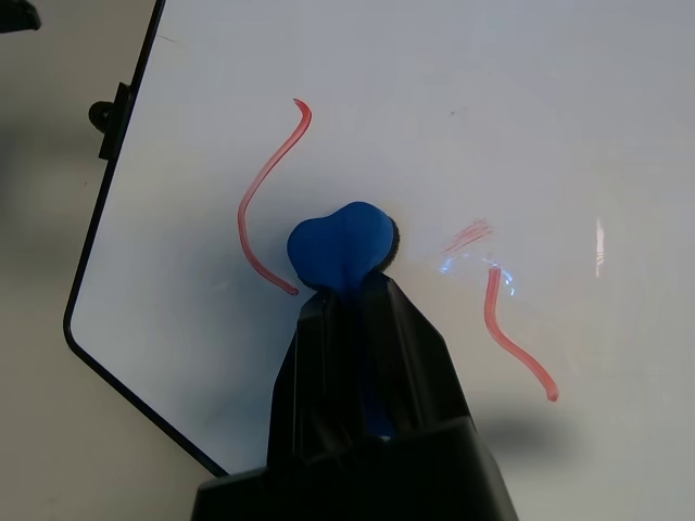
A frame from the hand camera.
1. Give me the direct distance from the eraser at [342, 241] to the point at [395, 320]. A rough figure will do.
4 cm
2. Checking: how far is the eraser at [342, 241] from my camera right now? A rough figure will do.
13 cm
3. If you measured from the camera, how much farther would the point at [344, 281] be than the point at [434, 454]? A rough figure will do.
6 cm
4. From where the camera stands, is the point at [319, 280] or the point at [415, 386] closer?
the point at [415, 386]
5. Kindly provide the distance between the point at [319, 280] and the point at [338, 226]. A rough figure will do.
2 cm
6. Which is nearest the camera out of the point at [395, 320] and the point at [338, 226]?
the point at [395, 320]
